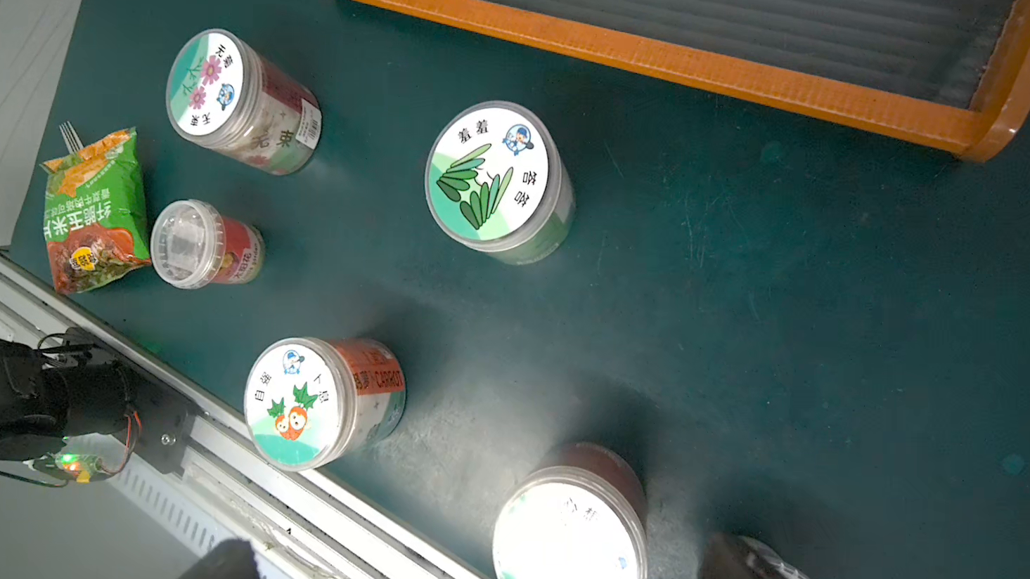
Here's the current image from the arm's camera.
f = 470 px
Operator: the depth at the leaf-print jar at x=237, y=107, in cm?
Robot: Depth: 35.6 centimetres.
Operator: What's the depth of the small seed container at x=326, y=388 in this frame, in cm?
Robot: Close to 31.3 centimetres.
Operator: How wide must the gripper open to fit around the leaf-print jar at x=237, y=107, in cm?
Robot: Somewhere near 7.9 centimetres.
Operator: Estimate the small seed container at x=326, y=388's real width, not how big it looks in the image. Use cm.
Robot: Somewhere near 7.9 centimetres.
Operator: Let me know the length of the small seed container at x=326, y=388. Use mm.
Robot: I'd put the small seed container at x=326, y=388 at 115 millimetres.
